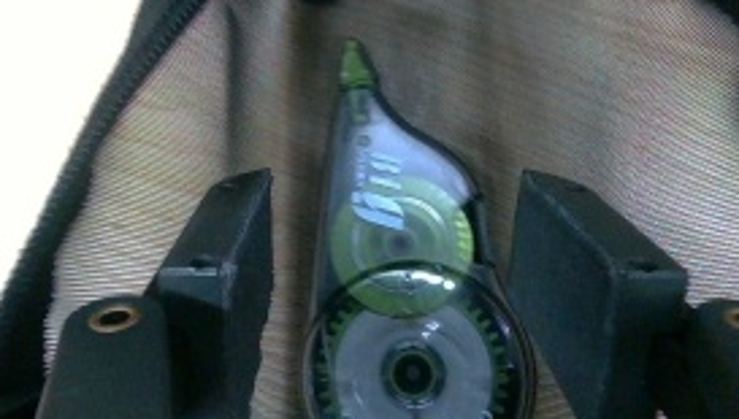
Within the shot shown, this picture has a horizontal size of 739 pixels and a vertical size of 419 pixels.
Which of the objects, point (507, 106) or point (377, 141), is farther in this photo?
point (507, 106)

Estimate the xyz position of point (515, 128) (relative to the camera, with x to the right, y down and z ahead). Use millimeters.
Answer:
(36, -20, 149)

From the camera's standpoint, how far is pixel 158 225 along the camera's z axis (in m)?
0.14

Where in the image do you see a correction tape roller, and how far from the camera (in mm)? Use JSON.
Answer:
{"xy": [410, 314], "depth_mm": 109}

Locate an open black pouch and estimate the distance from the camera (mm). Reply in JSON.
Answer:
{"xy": [629, 98], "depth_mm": 150}

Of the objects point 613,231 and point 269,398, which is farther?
point 269,398

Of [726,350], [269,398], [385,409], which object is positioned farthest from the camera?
[269,398]

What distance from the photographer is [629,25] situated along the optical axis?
0.15m

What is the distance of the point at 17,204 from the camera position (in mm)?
147

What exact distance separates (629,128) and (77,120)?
0.14m

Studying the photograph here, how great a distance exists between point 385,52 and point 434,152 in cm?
4.4

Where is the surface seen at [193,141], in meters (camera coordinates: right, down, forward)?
(-0.046, -0.018, 0.150)

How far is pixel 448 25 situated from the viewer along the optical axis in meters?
0.15

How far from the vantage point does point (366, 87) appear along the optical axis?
0.13 metres

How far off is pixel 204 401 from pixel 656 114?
0.13m

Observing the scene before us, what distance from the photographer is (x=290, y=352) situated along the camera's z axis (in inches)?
5.45

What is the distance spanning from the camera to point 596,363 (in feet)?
0.25

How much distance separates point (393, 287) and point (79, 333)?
59 millimetres

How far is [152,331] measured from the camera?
0.07 meters
